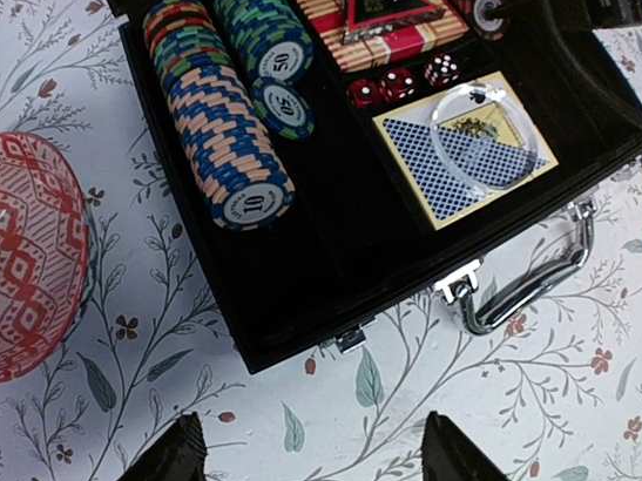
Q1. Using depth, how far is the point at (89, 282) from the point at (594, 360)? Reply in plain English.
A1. A straight line from the point at (89, 282) to the point at (594, 360) would be 29.8 cm long.

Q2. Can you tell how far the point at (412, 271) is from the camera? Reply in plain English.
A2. The point at (412, 271) sits 17.7 cm from the camera.

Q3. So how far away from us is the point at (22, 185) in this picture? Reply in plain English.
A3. The point at (22, 185) lies at roughly 17.4 cm from the camera.

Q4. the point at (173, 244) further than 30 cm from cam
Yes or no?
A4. no

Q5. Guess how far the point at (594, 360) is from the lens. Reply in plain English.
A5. The point at (594, 360) is at a depth of 20.1 cm.

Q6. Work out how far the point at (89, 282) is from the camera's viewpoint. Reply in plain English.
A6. The image puts the point at (89, 282) at a depth of 19.1 cm.

